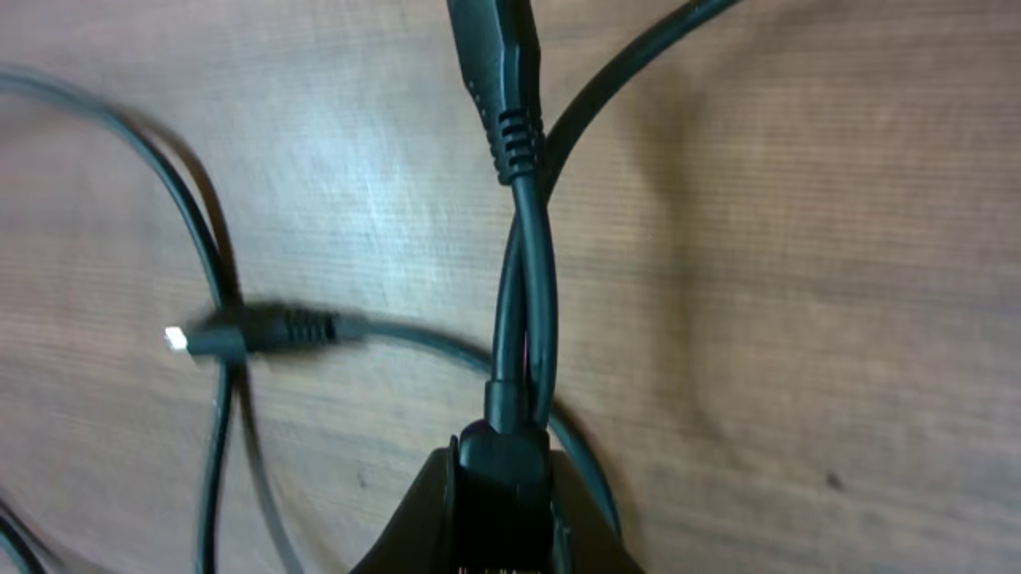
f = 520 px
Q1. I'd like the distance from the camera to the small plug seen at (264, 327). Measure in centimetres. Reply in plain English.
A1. The estimated depth of the small plug seen at (264, 327) from the camera is 15 centimetres.

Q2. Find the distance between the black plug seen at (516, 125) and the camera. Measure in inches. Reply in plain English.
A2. Looking through the camera, the black plug seen at (516, 125) is about 3 inches away.

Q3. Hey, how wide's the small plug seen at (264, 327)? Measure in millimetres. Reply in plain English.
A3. The small plug seen at (264, 327) has a width of 16 millimetres.

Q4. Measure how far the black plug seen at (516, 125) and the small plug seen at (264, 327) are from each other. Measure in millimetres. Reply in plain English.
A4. A straight line from the black plug seen at (516, 125) to the small plug seen at (264, 327) would be 111 millimetres long.

